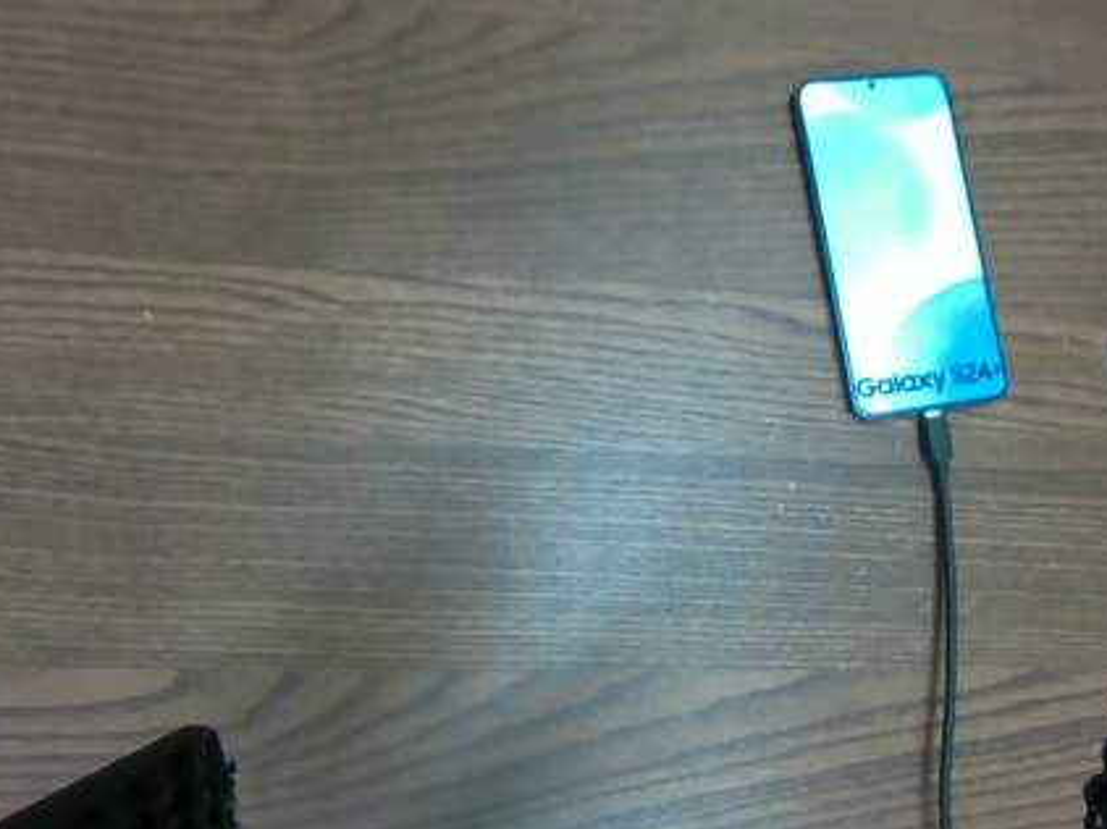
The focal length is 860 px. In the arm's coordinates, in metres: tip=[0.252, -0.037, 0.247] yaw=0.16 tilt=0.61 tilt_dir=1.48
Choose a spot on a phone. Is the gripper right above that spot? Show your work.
Phone: pixel (877, 119)
Where the gripper would land: (528, 635)
Error right in the image ≈ 0.151 m
Error up in the image ≈ 0.234 m
Image right, in the arm's axes = (cos(yaw), sin(yaw)) = (cos(0.16), sin(0.16)) = (0.987, 0.159)
Image up, in the arm's axes = (-sin(yaw), cos(yaw)) = (-0.159, 0.987)
Move = error right * image right + error up * image up = 0.151 * (0.987, 0.159) + 0.234 * (-0.159, 0.987) = (0.112, 0.255) m
New position = tip + move = (0.252, -0.037) + (0.112, 0.255) = (0.364, 0.218) m
Length of the move = sqrt(0.112^2 + 0.255^2) = 0.279 m
Lined up (within 0.02 m)? 0.279 >= 0.02, so no
